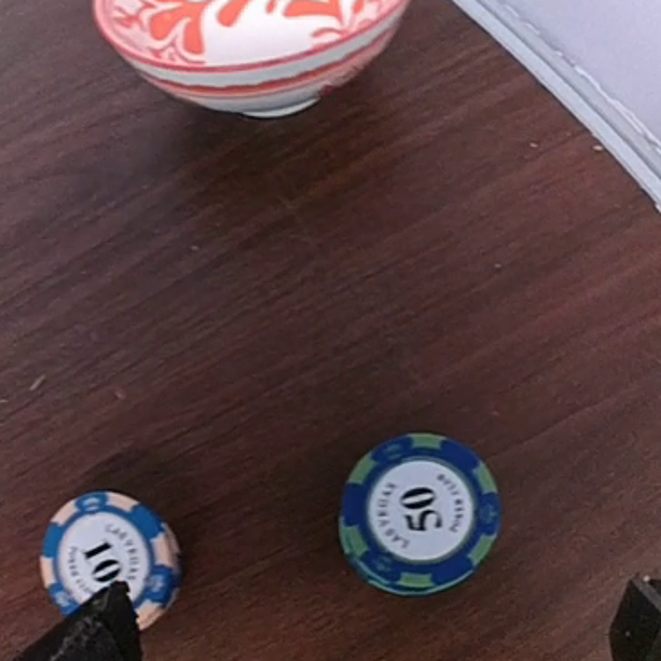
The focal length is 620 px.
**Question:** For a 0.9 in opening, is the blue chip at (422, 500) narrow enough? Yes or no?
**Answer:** no

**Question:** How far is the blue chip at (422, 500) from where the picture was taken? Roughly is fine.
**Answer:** around 6 in

